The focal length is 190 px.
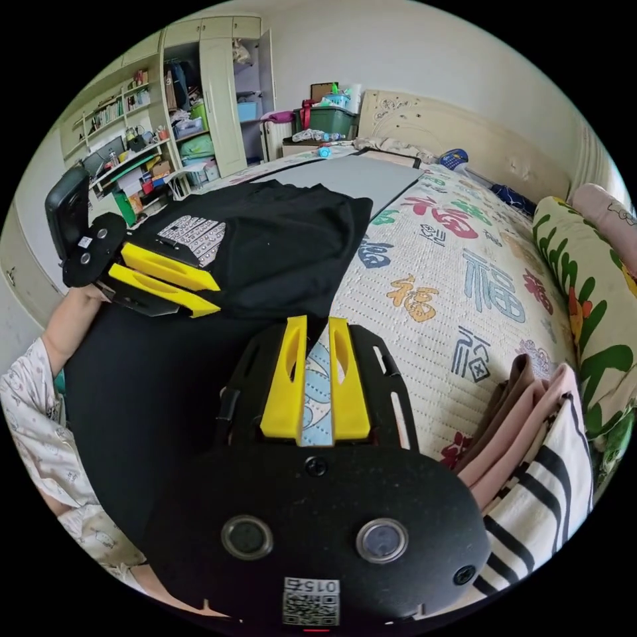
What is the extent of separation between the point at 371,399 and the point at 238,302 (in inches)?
6.55

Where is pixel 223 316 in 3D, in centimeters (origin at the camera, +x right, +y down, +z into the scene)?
(-10.0, -0.7, 18.2)

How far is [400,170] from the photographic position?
1.912 feet

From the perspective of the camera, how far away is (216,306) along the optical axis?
0.181 m

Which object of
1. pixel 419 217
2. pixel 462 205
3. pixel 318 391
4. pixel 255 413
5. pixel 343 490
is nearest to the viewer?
pixel 343 490

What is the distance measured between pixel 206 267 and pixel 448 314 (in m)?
0.319

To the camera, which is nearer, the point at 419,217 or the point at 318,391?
the point at 318,391

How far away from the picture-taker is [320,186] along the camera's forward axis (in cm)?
36.2

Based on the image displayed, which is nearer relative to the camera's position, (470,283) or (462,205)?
(470,283)

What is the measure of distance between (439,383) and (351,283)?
0.467 ft

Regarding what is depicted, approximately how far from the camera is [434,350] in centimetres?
16.5

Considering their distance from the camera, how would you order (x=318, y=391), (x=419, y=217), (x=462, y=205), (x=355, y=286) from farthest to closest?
(x=462, y=205)
(x=419, y=217)
(x=355, y=286)
(x=318, y=391)

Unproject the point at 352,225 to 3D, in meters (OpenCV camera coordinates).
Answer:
(0.051, -0.151, 0.263)

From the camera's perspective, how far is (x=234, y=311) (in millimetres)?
184

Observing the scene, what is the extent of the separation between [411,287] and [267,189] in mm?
406

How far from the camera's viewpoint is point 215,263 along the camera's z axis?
0.734ft

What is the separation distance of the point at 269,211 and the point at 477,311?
0.372 m

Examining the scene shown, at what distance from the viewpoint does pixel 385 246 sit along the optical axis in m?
0.253

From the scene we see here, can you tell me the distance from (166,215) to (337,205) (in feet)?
1.622

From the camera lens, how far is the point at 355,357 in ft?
0.291

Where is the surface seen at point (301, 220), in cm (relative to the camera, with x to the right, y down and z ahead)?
(-2.9, -16.7, 27.9)

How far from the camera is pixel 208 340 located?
169mm

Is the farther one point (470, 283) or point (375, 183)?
point (375, 183)
